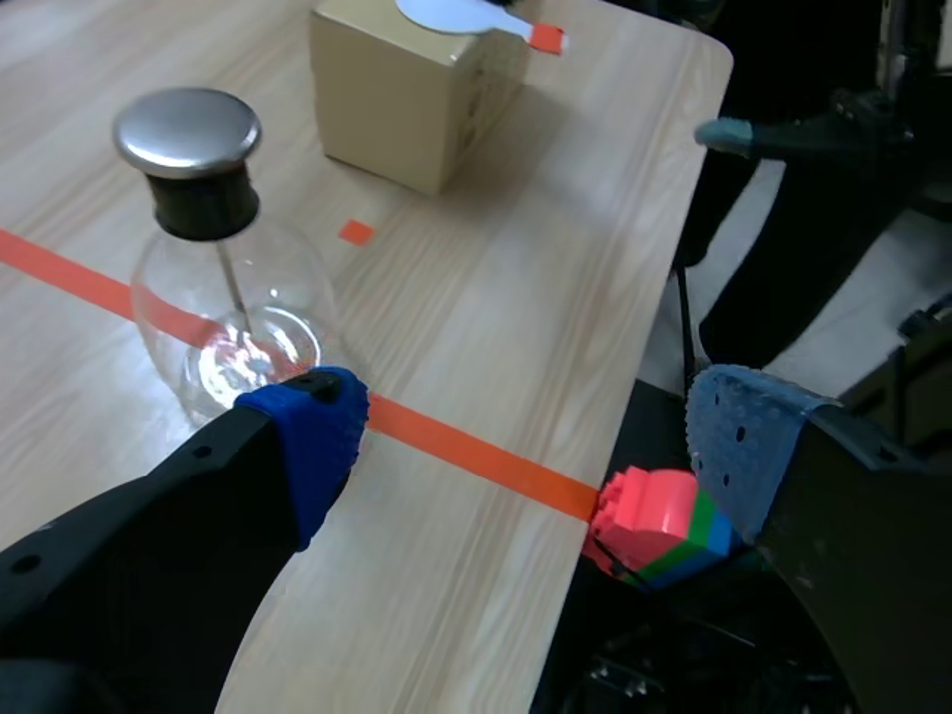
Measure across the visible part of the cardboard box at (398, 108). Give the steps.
True size ≈ 10.4 cm
Endpoints: (379, 174), (422, 28)
Apparent size = √((422 − 379)² + (174 − 28)²) = 152 px
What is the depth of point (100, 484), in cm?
28.8
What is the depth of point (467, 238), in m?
0.407
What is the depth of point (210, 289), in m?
0.250
